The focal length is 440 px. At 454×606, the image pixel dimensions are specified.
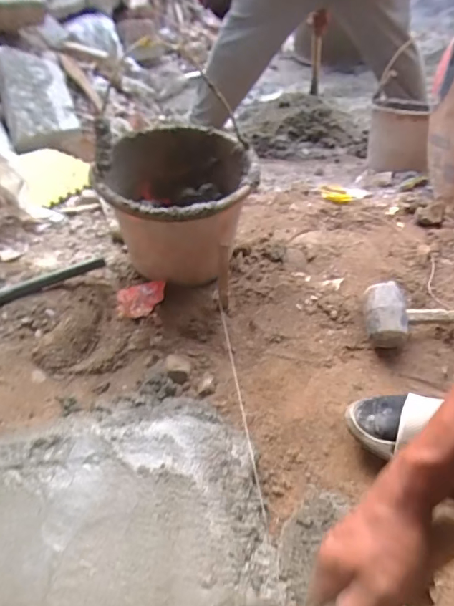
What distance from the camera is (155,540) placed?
433 millimetres

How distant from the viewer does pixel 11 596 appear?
1.288 feet

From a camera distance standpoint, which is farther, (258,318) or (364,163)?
(364,163)

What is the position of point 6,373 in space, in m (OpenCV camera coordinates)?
(-0.314, 0.101, 0.629)

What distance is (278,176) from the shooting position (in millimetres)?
1381

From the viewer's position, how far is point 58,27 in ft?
5.695

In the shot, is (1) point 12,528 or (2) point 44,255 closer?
(1) point 12,528

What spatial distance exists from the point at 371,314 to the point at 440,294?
0.618 feet

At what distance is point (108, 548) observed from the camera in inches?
16.81

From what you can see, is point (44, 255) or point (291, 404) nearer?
point (291, 404)

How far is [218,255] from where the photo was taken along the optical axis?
2.301ft

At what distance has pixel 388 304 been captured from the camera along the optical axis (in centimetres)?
65.0

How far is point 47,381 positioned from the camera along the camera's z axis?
628 mm

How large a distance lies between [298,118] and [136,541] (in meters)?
1.795

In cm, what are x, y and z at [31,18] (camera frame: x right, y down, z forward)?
(-70.7, -102.5, 159.3)

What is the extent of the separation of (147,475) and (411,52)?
1.573 meters

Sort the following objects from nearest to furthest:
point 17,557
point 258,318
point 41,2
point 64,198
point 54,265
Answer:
point 17,557
point 258,318
point 54,265
point 64,198
point 41,2

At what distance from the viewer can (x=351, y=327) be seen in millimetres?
704

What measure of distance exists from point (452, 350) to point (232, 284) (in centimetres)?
37.3

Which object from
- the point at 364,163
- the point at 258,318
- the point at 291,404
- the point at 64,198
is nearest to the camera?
the point at 291,404

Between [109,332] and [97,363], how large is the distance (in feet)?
0.240

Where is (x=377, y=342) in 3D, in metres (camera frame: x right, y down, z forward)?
(0.226, 0.059, 0.661)

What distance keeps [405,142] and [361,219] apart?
1.691ft
